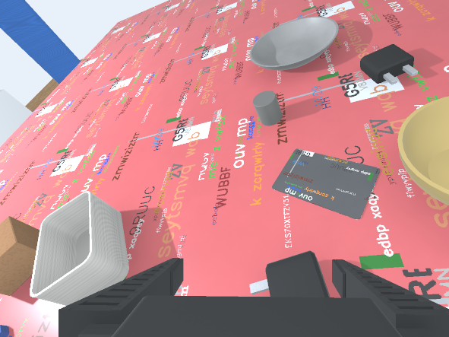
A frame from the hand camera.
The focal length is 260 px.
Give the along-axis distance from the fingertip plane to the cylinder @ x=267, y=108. roughly 5.8 inches
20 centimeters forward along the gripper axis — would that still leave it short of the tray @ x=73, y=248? nope
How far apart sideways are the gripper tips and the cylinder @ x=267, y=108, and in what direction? right 0.5 inches
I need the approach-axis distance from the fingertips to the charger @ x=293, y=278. roughly 0.9 inches
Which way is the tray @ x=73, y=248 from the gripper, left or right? left
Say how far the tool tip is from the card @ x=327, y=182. roughly 4.6 inches
